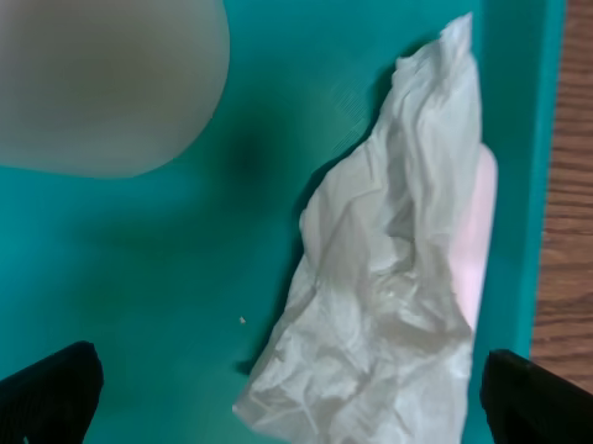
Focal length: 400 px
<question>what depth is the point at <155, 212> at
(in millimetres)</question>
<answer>That's 124 millimetres.</answer>
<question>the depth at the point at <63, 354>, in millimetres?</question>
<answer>Roughly 82 millimetres from the viewpoint.</answer>
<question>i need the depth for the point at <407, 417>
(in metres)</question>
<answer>Depth: 0.116 metres.</answer>
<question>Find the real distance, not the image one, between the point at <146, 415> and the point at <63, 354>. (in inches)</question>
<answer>roughly 2.6 inches</answer>
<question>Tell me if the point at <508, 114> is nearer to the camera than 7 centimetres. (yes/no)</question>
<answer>no</answer>
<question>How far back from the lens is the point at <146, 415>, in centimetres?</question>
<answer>Estimated at 13.6 centimetres.</answer>
